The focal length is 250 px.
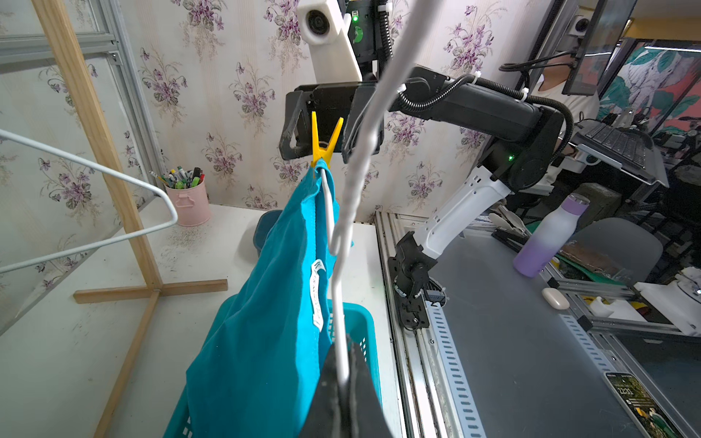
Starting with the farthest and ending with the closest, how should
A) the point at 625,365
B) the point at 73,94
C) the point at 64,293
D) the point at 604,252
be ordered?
1. the point at 604,252
2. the point at 625,365
3. the point at 64,293
4. the point at 73,94

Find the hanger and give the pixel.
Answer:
(395,75)

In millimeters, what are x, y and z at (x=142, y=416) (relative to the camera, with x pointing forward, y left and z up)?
(369, 306, -282)

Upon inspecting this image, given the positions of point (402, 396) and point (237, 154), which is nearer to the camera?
point (402, 396)

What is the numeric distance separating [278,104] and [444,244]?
0.559 meters

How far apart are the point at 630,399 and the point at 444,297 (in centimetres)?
38.4

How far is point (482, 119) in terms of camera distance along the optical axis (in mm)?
365

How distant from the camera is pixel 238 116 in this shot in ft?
2.342

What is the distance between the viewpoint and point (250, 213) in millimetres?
777

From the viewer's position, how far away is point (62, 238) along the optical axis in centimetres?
54.7

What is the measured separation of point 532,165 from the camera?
39.8cm

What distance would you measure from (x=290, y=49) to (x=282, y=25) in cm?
4.8

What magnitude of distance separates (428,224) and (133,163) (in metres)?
0.836

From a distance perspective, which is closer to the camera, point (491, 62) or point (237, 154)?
point (491, 62)

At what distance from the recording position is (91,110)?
0.330 metres

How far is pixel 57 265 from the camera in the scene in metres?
0.537

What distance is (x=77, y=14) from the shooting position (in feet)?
1.719

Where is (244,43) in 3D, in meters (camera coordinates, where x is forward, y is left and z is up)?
(0.617, 0.255, 0.405)
